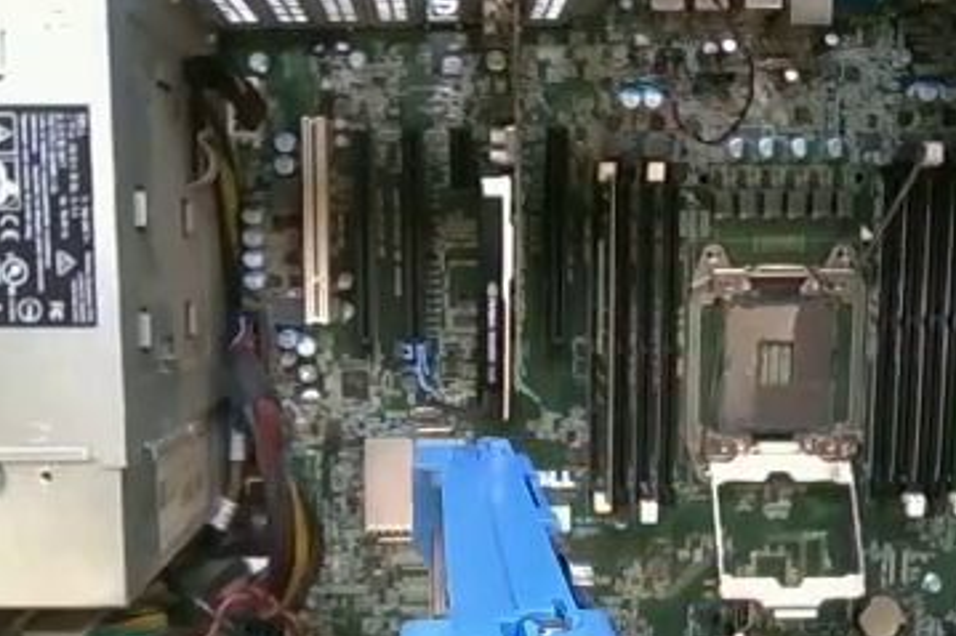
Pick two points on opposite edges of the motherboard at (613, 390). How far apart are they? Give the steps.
True span ≈ 26.5 cm
Edge pixels: (609, 4), (616, 618)
Span in the image = √((616 − 609)² + (618 − 4)²) = 614 px
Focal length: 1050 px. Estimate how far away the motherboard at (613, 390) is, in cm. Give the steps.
Depth = focal length × true span / span in the image = 1050 × 26.5 / 614 = 45.3 cm
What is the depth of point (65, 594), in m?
0.318
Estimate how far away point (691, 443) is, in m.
0.455
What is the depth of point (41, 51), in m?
0.296
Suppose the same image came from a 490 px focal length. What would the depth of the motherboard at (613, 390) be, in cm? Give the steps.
Depth = focal length × true span / span in the image = 490 × 26.5 / 614 = 21.1 cm
